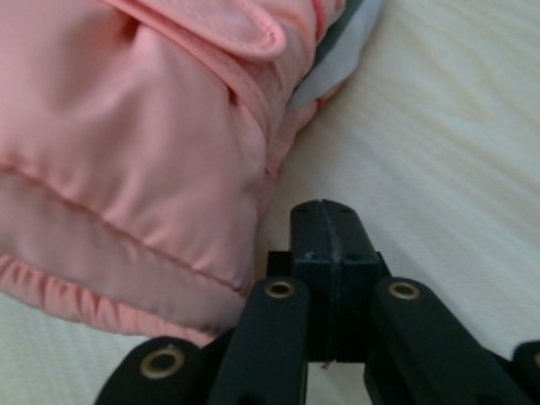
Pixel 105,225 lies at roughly 8.0 centimeters from the camera.
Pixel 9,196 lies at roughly 7.4 centimeters from the camera.
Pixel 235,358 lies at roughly 5.4 centimeters from the camera.
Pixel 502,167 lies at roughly 13.9 centimeters from the camera.
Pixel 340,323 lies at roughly 7.9 centimeters from the camera.
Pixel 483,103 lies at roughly 15.2 centimeters from the camera.
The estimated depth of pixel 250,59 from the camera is 9.1 centimeters.
